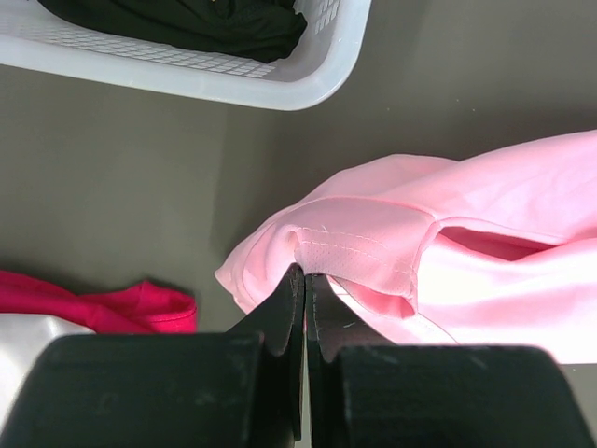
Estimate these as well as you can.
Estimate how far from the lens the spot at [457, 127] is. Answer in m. ~0.282 meters
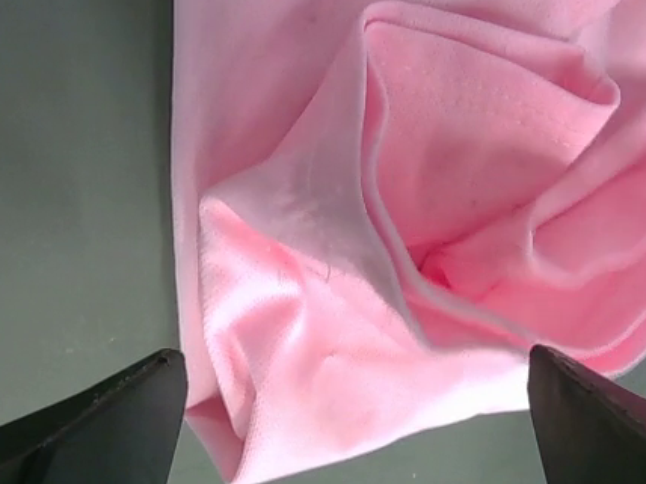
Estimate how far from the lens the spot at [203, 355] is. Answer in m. ~0.209 meters
